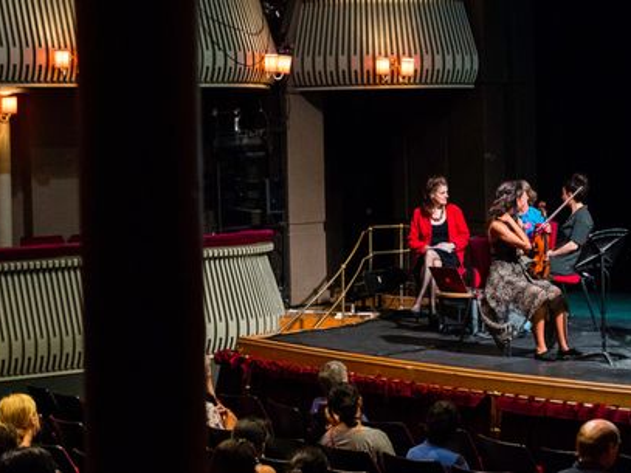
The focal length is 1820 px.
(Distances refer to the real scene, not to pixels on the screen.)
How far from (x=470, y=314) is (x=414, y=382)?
143cm

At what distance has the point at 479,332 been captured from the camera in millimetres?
12343

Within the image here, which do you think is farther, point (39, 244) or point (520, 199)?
point (39, 244)

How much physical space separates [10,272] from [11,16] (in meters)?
2.17

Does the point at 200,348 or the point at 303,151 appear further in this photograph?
the point at 303,151

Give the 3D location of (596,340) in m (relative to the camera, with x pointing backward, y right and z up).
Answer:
(-11.69, 1.81, -0.67)

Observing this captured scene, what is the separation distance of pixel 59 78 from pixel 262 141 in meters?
2.59

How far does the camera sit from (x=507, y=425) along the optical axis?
9.98 metres

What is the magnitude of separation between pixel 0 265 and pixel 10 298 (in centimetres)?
25

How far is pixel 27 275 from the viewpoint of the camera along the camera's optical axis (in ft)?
41.9

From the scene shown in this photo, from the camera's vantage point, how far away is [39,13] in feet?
45.5

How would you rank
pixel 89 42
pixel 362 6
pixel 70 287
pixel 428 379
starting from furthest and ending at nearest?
pixel 362 6 > pixel 70 287 > pixel 428 379 > pixel 89 42

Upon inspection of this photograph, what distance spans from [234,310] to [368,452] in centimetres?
634

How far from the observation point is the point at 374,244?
1706 cm

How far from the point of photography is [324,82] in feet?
51.2

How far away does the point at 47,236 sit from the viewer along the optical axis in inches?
603

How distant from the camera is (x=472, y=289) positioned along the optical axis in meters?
11.9

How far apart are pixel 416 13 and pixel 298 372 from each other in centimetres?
519

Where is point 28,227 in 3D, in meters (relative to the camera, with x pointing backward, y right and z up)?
(-15.51, -2.43, 0.08)

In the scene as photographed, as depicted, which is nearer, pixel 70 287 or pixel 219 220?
pixel 70 287

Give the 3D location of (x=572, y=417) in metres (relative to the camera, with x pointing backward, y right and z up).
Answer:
(-9.58, 1.36, -0.96)

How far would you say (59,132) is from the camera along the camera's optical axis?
51.1ft

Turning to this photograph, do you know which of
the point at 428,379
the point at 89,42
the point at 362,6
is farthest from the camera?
the point at 362,6
